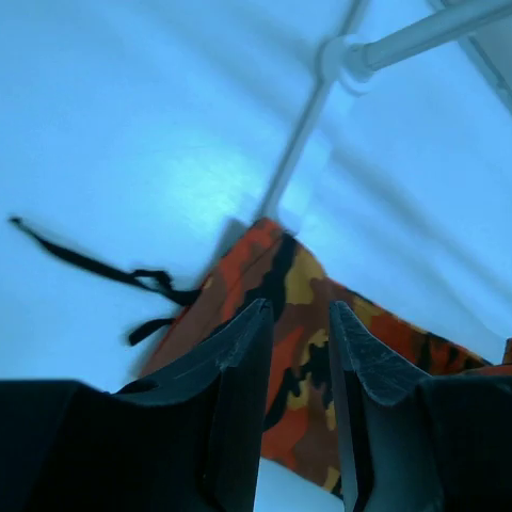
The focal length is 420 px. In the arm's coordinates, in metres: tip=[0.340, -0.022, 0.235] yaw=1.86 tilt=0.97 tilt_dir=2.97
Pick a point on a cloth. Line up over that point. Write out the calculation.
Cloth: pixel (268, 266)
Going straight down, the gripper lands at: (157, 269)
Offset right in the picture: about 0.091 m
Offset up in the picture: about 0.000 m
Picture right, in the arm's axes = (cos(yaw), sin(yaw)) = (cos(1.86), sin(1.86)) = (-0.285, 0.958)
Picture up, in the arm's axes = (-sin(yaw), cos(yaw)) = (-0.958, -0.285)
Move = offset right * picture right + offset up * picture up = 0.091 * (-0.285, 0.958) + 0.000 * (-0.958, -0.285) = (-0.026, 0.087) m
Goal = tip + move = (0.340, -0.022) + (-0.026, 0.087) = (0.314, 0.065) m
Length of the move = sqrt((-0.026)^2 + 0.087^2) = 0.091 m
Lined up before moving (within 0.02 m)? 0.091 >= 0.02, so no
